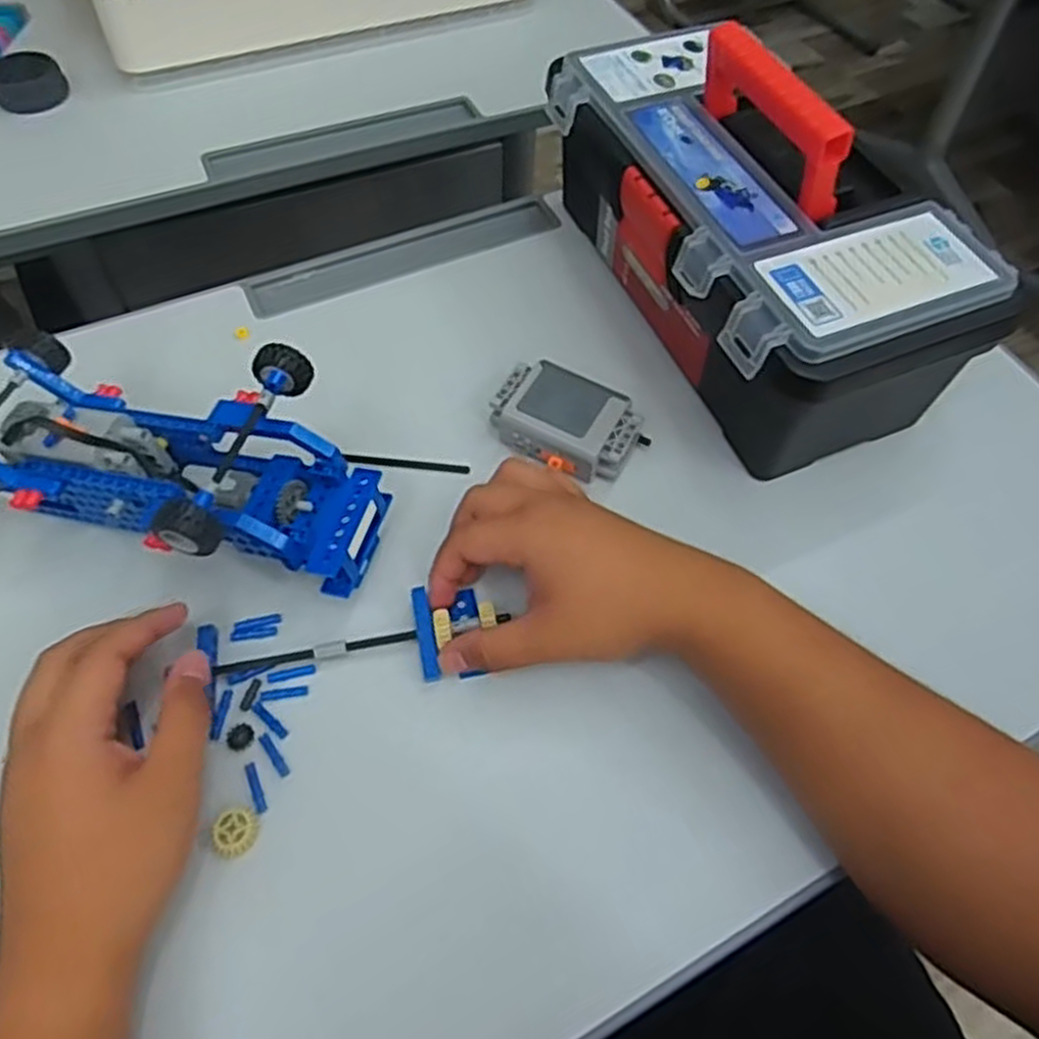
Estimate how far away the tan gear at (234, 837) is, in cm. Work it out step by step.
Opposite edges: (234, 808), (234, 859)
Actual span: about 2.3 cm
Span in the image = 859 - 808 = 51 px
Focal length: about 820 px
Depth = focal length * actual span / span in the image = 820 * 2.3 / 51 = 37.0 cm
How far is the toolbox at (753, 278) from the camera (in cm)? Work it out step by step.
Opposite edges: (648, 38), (915, 422)
Actual span: about 29.6 cm
Span in the image = sqrt((915 - 648)^2 + (422 - 38)^2) = 468 px
Depth = focal length * actual span / span in the image = 820 * 29.6 / 468 = 51.9 cm
